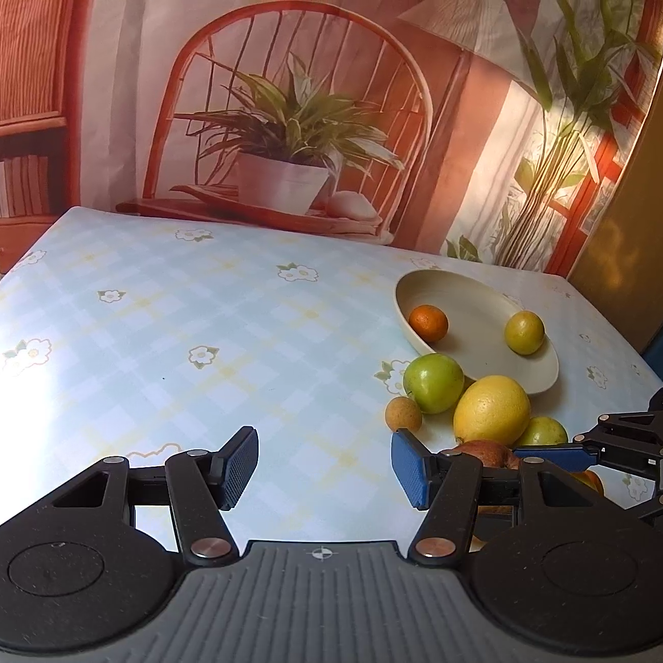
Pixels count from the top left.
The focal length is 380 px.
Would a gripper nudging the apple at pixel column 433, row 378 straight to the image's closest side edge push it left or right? Right
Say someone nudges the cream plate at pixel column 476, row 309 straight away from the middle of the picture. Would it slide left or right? Right
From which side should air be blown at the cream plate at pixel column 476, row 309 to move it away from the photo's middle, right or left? Left
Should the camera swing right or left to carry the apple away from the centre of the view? Left
